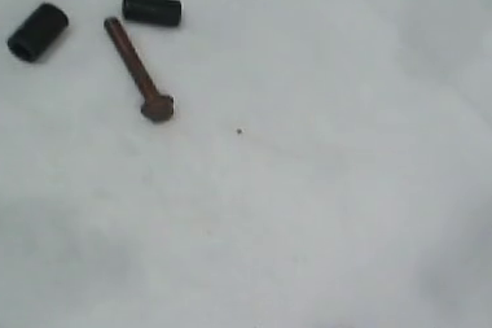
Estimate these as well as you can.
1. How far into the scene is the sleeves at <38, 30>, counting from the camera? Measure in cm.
I'd say 36.2 cm.
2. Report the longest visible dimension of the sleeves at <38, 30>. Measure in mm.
Looks like 36 mm.
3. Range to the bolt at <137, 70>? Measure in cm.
38.6 cm from the camera.
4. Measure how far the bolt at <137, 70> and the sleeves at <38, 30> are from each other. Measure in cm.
Approximately 5.6 cm.
